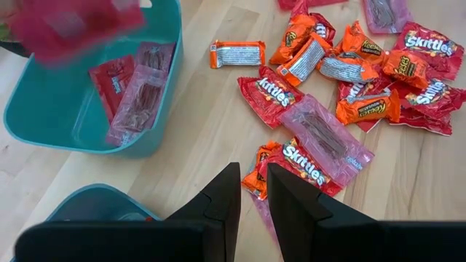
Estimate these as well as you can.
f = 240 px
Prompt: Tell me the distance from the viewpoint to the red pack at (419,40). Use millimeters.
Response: About 323 mm.

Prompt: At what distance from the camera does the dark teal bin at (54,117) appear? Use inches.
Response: About 10.9 in.

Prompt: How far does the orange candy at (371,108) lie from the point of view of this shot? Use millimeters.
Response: About 280 mm.

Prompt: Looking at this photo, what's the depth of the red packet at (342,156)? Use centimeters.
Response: About 28.1 cm.

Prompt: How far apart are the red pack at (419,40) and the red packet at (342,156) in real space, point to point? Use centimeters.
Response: About 20.6 cm.

